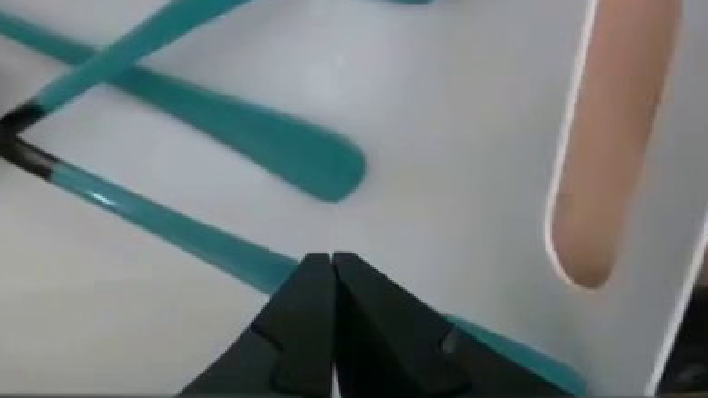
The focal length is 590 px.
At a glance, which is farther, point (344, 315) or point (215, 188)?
point (215, 188)

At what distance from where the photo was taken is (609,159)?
0.183 m

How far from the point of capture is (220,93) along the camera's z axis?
5.80 inches

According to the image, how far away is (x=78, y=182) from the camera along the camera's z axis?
14.7 centimetres

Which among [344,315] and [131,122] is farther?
[131,122]

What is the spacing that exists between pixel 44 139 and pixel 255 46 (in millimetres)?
59

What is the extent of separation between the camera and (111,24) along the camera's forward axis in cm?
13.3

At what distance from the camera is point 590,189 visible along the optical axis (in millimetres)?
185

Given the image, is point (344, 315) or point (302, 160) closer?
point (344, 315)

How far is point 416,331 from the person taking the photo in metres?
0.076

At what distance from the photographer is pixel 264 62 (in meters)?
0.147

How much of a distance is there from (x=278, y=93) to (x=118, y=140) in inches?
1.70

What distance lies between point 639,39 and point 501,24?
0.039 meters

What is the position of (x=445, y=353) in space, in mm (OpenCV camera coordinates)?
(10, 18, 71)

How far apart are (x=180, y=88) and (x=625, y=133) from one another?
0.126m

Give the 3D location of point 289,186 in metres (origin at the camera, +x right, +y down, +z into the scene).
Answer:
(-0.018, -0.004, 0.161)

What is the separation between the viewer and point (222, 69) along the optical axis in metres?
0.145

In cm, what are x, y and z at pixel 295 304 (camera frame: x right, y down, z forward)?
(-0.8, 1.5, 8.2)

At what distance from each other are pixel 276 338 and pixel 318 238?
9.8cm

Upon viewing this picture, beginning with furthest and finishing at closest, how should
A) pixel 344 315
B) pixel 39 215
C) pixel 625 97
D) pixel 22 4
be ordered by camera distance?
pixel 625 97, pixel 39 215, pixel 22 4, pixel 344 315

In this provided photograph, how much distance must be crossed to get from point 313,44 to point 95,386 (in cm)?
11.6

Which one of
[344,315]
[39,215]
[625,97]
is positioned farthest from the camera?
[625,97]

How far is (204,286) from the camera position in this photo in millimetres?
168
